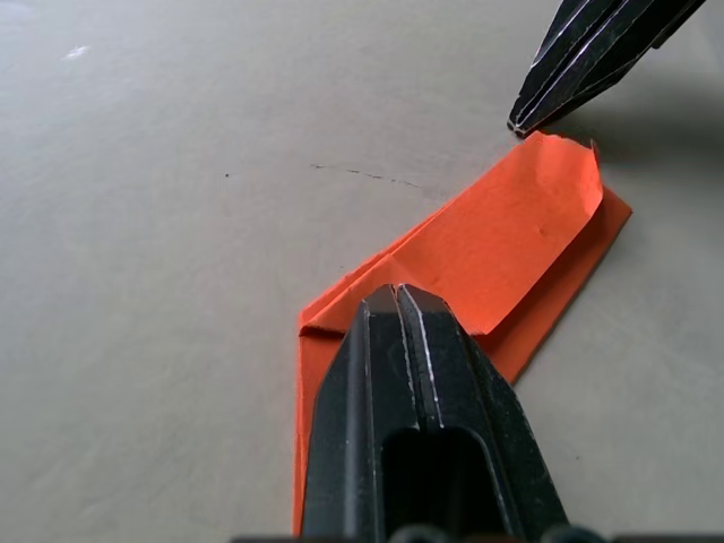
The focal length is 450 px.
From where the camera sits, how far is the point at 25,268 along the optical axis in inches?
3.91

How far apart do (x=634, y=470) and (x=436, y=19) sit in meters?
0.183

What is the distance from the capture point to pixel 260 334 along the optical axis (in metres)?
0.098

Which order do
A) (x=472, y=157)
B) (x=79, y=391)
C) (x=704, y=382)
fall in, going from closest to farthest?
1. (x=79, y=391)
2. (x=704, y=382)
3. (x=472, y=157)

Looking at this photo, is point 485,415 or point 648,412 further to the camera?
point 648,412

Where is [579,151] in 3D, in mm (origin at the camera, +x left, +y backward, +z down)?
(-72, -147, -39)

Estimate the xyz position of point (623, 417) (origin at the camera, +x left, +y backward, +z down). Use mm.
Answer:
(-60, -101, 34)

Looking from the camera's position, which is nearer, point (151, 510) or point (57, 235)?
point (151, 510)

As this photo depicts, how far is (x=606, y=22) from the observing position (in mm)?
138

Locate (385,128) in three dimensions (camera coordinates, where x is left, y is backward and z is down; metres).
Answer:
(-0.008, -0.147, -0.047)

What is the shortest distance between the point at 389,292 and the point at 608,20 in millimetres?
116

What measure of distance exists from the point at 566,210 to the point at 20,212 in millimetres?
148

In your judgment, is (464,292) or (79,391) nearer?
(79,391)

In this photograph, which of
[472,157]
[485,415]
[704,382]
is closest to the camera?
[485,415]

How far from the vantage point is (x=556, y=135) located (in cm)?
16.2

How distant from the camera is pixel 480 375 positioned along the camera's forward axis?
67 mm

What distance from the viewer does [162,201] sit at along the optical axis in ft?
0.381

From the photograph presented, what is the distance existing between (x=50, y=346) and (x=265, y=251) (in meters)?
0.049

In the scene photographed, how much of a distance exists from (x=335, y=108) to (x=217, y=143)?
42 mm

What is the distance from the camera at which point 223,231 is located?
0.113m

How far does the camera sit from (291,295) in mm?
105

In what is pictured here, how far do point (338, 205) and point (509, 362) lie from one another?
2.38 inches

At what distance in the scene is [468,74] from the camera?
17.2 centimetres
